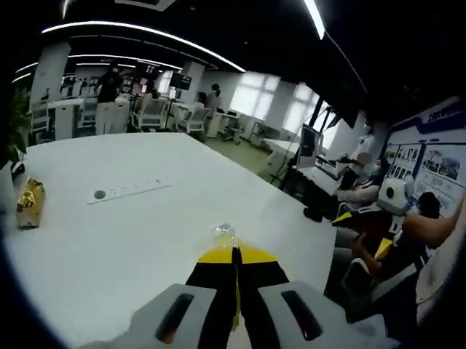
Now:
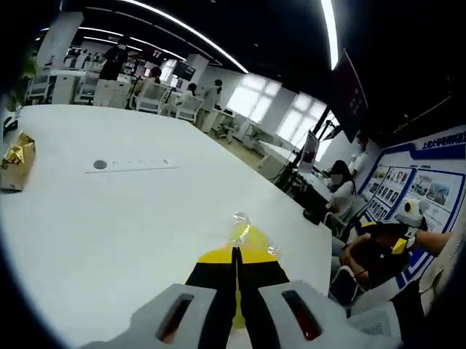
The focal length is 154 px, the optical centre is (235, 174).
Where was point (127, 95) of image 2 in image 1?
[128, 113]
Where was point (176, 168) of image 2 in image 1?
[170, 186]
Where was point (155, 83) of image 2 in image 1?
[153, 98]
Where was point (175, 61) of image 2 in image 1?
[171, 72]
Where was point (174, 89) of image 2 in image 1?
[174, 100]
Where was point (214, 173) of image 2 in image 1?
[208, 184]
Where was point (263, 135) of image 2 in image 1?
[269, 131]
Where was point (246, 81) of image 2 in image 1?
[245, 80]
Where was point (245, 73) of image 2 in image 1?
[243, 72]
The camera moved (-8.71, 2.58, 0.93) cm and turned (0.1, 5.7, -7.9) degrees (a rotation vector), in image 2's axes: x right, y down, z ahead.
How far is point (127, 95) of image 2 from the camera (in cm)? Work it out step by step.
In image 1: (128, 113)
Lens distortion: too large to triangulate
Depth by eye ~ 208.1 cm
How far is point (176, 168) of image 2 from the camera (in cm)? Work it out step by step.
In image 1: (170, 186)
Lens distortion: too large to triangulate
Depth by eye ~ 45.8 cm
